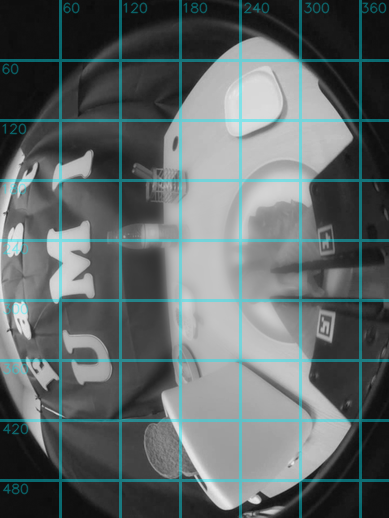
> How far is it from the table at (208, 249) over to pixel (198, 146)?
Approximately 25.8 centimeters.
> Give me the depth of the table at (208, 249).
Around 36.2 centimeters.
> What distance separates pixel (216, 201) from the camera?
I'd estimate 32.0 centimeters.
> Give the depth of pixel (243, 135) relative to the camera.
Approximately 20.7 centimeters.
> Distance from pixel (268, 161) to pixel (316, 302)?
16.7 centimeters or so.
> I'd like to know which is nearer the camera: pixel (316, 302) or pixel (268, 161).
Pixel (316, 302) is closer to the camera.
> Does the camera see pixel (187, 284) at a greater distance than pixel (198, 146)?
Yep
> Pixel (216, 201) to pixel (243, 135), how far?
I get 14.7 centimeters.
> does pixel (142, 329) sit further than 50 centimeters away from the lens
Yep
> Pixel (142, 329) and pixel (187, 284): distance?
approx 43.5 centimeters
